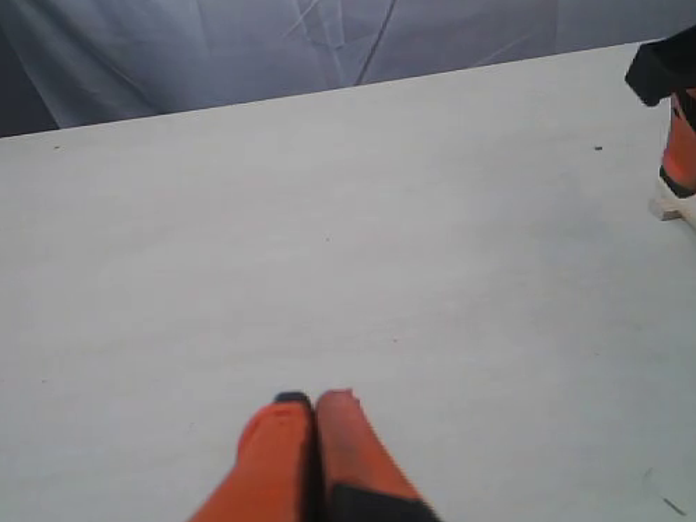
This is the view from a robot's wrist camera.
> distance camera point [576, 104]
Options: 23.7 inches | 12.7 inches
23.7 inches
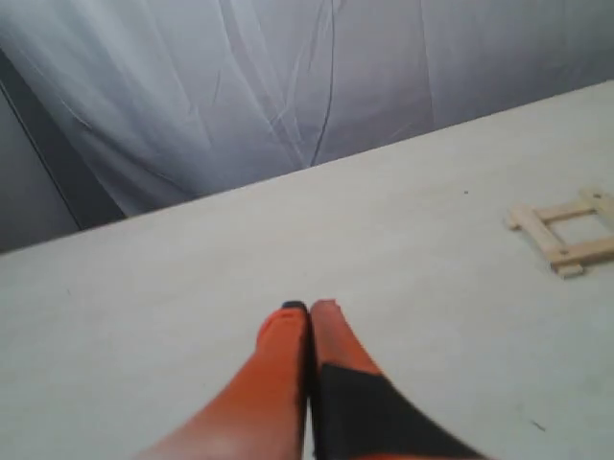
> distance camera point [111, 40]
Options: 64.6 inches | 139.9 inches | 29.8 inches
29.8 inches
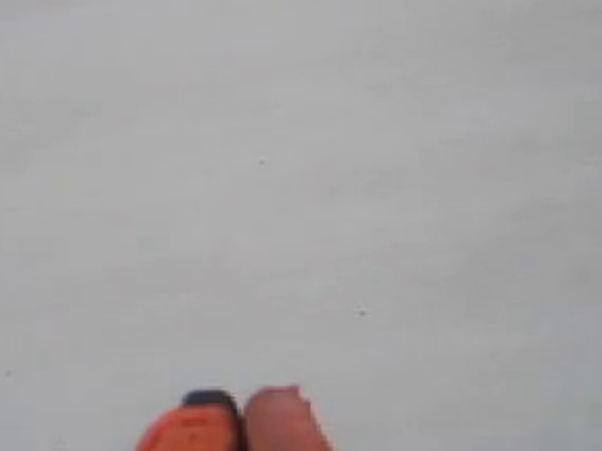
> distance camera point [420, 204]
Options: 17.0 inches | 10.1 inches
17.0 inches
